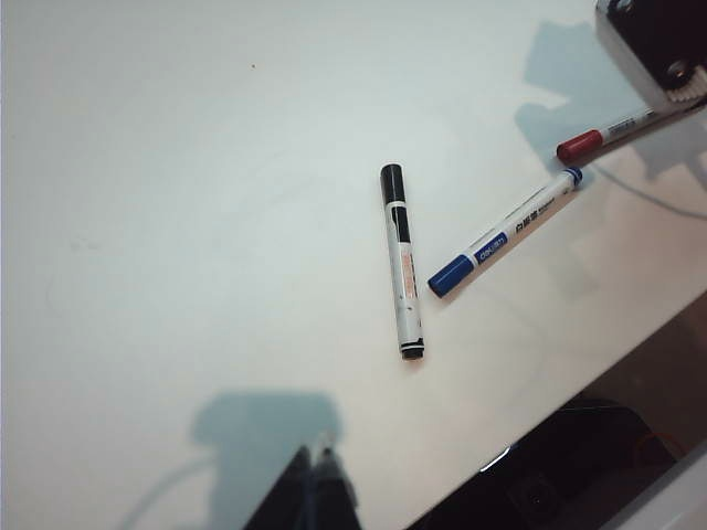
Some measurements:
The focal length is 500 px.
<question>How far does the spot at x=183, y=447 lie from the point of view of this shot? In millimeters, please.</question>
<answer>320 millimeters, roughly.</answer>
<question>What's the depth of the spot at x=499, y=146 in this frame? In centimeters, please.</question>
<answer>Roughly 39.8 centimeters.</answer>
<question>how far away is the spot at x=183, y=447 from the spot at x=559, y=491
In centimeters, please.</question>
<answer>Estimated: 80.5 centimeters.</answer>
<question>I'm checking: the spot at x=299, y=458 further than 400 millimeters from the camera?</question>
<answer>Nope.</answer>
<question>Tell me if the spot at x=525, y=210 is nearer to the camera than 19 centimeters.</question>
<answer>Nope.</answer>
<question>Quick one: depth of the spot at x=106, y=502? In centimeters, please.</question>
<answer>It's 30.9 centimeters away.</answer>
